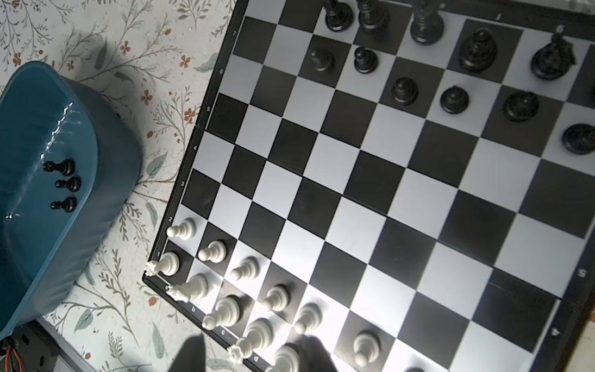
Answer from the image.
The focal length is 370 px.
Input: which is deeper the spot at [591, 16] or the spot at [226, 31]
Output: the spot at [226, 31]
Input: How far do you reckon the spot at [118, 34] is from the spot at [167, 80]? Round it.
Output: 9 cm
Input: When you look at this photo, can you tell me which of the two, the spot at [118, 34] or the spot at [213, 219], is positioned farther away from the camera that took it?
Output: the spot at [118, 34]
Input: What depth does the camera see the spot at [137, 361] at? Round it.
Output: 35 cm
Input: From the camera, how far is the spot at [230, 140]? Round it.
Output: 29 cm
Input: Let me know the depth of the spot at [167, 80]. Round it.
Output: 34 cm
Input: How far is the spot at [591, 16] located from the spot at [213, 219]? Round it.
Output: 27 cm
